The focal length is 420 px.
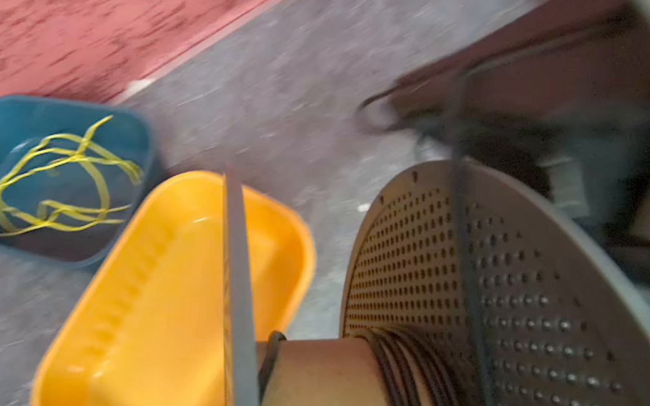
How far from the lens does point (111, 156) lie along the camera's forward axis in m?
0.442

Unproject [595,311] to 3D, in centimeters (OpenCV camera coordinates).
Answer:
(4.8, 1.9, 8.7)

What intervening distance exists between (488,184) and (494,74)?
0.036 meters

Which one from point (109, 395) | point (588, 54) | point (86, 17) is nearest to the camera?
point (588, 54)

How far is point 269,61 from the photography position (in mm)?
509

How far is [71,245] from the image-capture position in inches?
15.73

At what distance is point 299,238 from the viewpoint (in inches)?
13.82

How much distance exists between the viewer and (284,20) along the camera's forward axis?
53.5cm

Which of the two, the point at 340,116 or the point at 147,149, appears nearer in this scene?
the point at 147,149

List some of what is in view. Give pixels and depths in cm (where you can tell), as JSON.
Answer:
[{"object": "spool", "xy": [555, 377]}, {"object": "yellow tray", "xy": [151, 325], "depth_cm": 37.3}]

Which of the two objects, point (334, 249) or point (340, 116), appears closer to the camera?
point (334, 249)

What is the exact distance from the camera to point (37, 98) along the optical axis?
1.377 feet

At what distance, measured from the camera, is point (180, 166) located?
1.484 feet

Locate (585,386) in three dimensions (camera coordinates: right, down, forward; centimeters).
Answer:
(4.6, 3.2, 8.7)

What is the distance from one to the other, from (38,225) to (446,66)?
0.435 metres

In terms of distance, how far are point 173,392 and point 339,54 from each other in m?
0.381

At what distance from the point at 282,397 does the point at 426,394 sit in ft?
0.131

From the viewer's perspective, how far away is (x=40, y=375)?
11.68 inches
